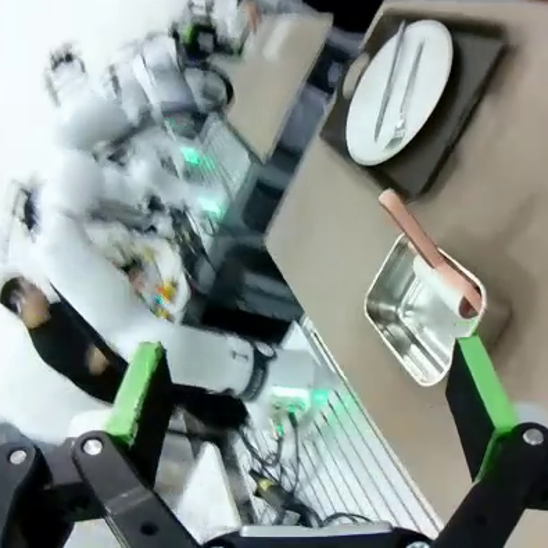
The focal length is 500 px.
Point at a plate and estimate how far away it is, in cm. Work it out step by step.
Pixel: (366, 151)
Edges: (355, 161), (441, 24)
Size in the image = sqrt((441 - 355)^2 + (161 - 24)^2) = 162 px
Actual size: about 26.9 cm
Distance from the camera = focal length * actual size / size in the image = 500 * 26.9 / 162 = 83.0 cm
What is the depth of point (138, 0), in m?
4.381
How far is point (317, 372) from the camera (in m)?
1.017
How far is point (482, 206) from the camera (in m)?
0.590
